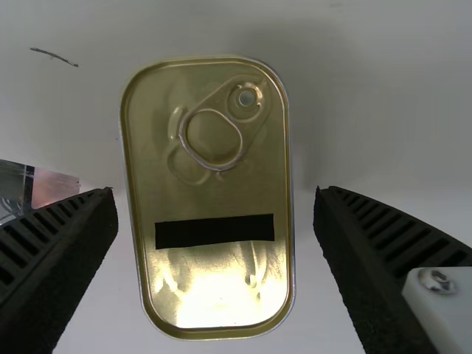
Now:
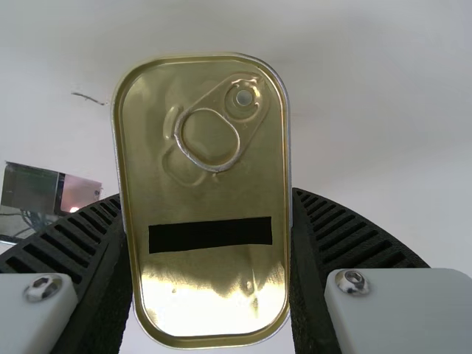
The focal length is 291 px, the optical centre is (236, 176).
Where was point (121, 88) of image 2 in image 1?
on the gripper
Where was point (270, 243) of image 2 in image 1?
moved
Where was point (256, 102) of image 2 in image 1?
moved
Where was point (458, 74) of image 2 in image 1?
out of view
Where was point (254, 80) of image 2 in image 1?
moved
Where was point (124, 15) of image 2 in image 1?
out of view
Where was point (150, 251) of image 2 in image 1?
moved
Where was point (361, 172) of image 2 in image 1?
[436, 165]
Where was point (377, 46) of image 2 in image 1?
out of view
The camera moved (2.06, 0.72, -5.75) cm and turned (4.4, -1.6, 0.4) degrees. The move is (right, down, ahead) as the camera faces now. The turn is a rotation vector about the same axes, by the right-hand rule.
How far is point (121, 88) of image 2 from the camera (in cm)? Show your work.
Same point in image 1: it moves with the camera, so can't triangulate
Estimated depth ≈ 8.6 cm
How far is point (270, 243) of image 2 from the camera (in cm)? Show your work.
Same point in image 1: it moved, so can't triangulate
Estimated depth ≈ 9.4 cm
